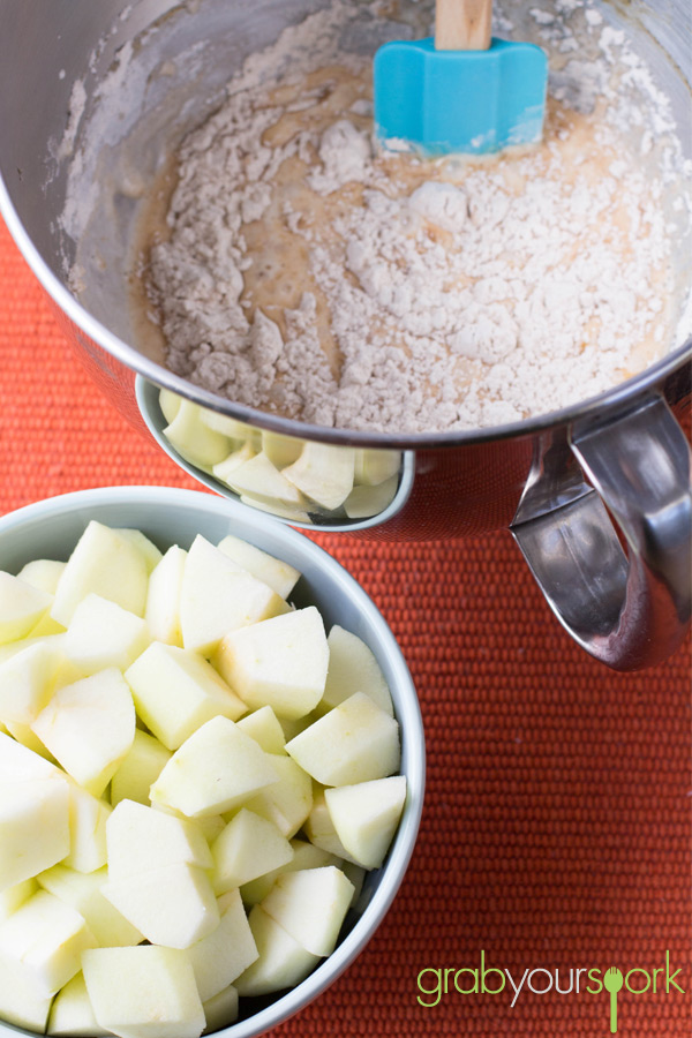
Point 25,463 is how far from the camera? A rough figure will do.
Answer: roughly 52 cm
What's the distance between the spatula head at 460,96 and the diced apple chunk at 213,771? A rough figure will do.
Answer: roughly 26 cm
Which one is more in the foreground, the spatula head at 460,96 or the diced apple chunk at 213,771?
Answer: the diced apple chunk
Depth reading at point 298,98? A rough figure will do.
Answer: roughly 56 cm
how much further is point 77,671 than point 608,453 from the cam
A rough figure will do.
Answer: roughly 6 cm
